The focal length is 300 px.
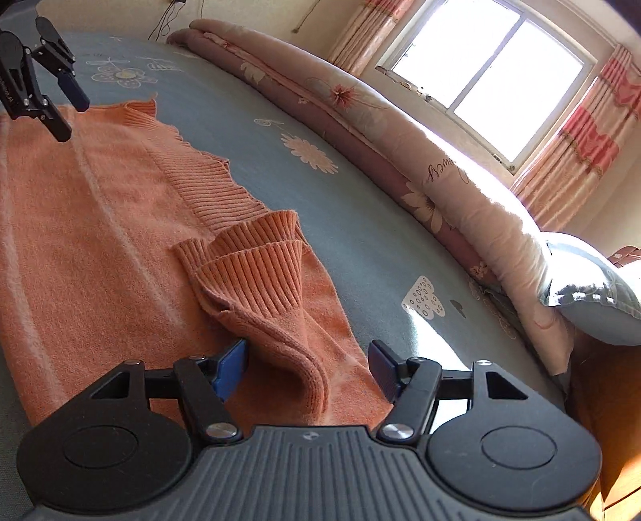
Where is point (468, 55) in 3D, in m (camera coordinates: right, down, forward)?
(1.285, -1.789, 1.668)

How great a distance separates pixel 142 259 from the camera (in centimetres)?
18.6

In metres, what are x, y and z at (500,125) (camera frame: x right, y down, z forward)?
(1.466, -1.160, 1.751)

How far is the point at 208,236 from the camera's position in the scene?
24.3 cm

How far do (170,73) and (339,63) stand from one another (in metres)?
2.00

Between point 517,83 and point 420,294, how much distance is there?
2.38 m

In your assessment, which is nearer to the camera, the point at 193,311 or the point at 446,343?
the point at 193,311

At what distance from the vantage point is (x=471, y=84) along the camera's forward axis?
1748 millimetres

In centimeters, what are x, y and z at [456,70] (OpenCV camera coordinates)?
(118.3, -166.3, 178.1)

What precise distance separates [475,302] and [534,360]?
242 mm

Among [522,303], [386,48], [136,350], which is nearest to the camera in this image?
[136,350]

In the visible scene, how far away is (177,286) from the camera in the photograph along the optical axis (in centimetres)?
18.6

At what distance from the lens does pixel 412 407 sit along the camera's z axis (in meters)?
0.07

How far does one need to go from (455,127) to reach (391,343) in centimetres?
221.6

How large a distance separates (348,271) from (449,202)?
418 mm

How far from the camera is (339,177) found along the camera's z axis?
61.1cm

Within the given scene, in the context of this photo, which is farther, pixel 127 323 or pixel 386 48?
pixel 386 48

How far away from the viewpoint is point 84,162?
8.46 inches

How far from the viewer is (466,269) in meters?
0.67

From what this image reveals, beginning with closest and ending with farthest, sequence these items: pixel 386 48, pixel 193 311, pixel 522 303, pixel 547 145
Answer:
1. pixel 193 311
2. pixel 522 303
3. pixel 547 145
4. pixel 386 48

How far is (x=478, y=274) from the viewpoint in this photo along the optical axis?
66.2cm

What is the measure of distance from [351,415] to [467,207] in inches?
22.86

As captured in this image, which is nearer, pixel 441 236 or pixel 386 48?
pixel 441 236
